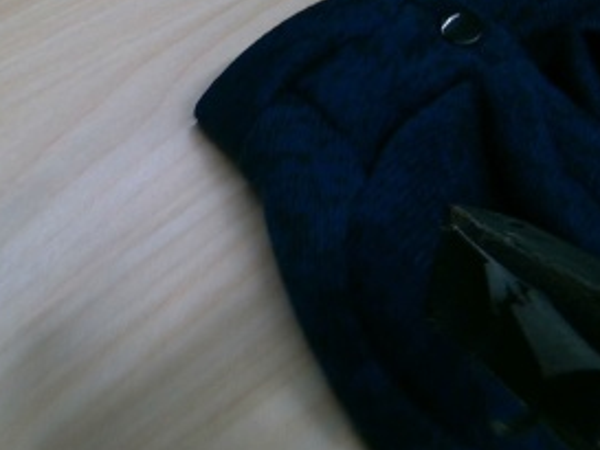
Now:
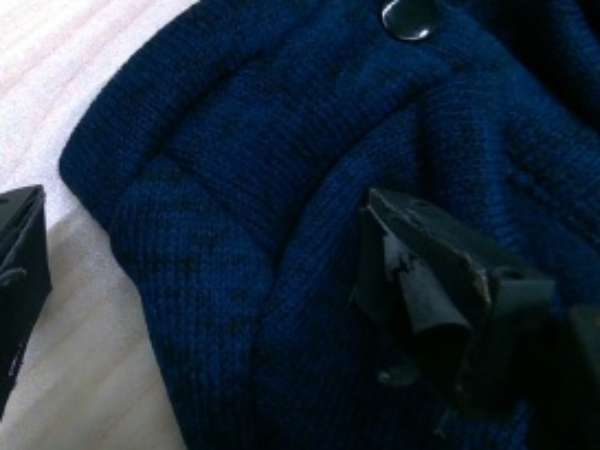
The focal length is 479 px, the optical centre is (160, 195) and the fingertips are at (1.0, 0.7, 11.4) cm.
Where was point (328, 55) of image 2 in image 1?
[404, 43]
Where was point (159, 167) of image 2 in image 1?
[288, 98]
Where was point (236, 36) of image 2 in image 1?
[343, 23]
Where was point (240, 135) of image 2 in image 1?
[346, 80]
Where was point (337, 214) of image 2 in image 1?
[412, 150]
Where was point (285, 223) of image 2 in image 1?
[374, 146]
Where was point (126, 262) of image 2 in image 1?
[255, 164]
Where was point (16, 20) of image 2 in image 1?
[156, 15]
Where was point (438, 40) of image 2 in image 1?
[481, 46]
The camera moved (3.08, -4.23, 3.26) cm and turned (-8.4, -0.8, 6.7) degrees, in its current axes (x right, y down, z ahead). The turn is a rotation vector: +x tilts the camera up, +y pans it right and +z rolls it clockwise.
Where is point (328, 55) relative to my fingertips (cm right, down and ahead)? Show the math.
Match in image 1: (404, 43)
Lens distortion: small
Corrected for the turn = (404, 43) rotated by (8.4, 0.8, -6.7) degrees = (404, -71)
Parallax in y = -71 - 55 = -126 px
Pixels from centre = -71 - 195 = -266 px
Depth = (focal length * move down - pixels from centre * move ahead) / parallax = (479 * (-4.23) - (-266) * 3.26) / (-126) = (-2026.17 - (-867.16)) / (-126) = -1159.01 / (-126) = 9.2 cm
Right of the camera = (x - centre x) * depth / focal length = (328 - 160) * 9.2 / 479 = 3.2 cm
Down from the camera = (y - centre y) * depth / focal length = (55 - 195) * 9.2 / 479 = -2.7 cm
Offset = (right, down, depth) - fingertips = (3.2, -2.7, 9.2) - (1.0, 0.7, 11.4) = (2.2, -3.4, -2.2) cm
Between the fingers? no
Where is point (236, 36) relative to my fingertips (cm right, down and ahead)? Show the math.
Match in image 1: (343, 23)
Lens distortion: small
Corrected for the turn = (343, 23) rotated by (8.4, 0.8, -6.7) degrees = (337, -85)
Parallax in y = -85 - 36 = -121 px
Pixels from centre = -85 - 195 = -280 px
Depth = (focal length * move down - pixels from centre * move ahead) / parallax = (479 * (-4.23) - (-280) * 3.26) / (-121) = (-2026.17 - (-912.8)) / (-121) = -1113.37 / (-121) = 9.2 cm
Right of the camera = (x - centre x) * depth / focal length = (236 - 160) * 9.2 / 479 = 1.5 cm
Down from the camera = (y - centre y) * depth / focal length = (36 - 195) * 9.2 / 479 = -3.1 cm
Offset = (right, down, depth) - fingertips = (1.5, -3.1, 9.2) - (1.0, 0.7, 11.4) = (0.5, -3.8, -2.2) cm
Between the fingers? no
